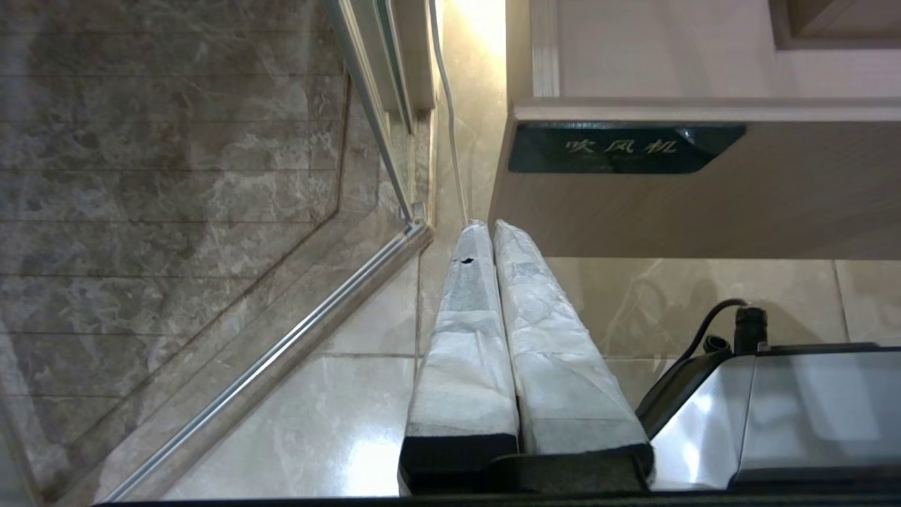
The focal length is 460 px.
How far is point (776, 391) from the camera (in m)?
0.353
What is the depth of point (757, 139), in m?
0.198
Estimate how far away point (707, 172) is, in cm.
22.8
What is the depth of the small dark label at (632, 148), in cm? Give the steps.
True span ~ 9.7 cm
Edge pixels: (513, 147), (725, 149)
Span in the image = sqrt((725 - 513)**2 + (149 - 147)**2) = 212 px
Distance = focal length * true span / span in the image = 460 * 9.7 / 212 = 21.0 cm
